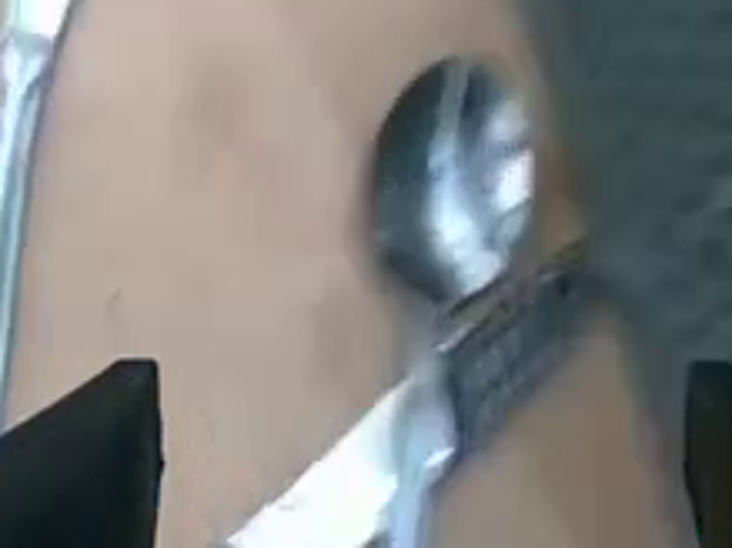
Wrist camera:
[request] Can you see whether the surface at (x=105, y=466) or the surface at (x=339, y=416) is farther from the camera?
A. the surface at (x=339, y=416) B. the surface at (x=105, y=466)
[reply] A. the surface at (x=339, y=416)
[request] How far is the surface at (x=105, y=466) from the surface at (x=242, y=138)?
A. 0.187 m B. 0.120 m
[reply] A. 0.187 m
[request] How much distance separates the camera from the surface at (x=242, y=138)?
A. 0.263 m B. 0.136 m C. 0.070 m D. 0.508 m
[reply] A. 0.263 m
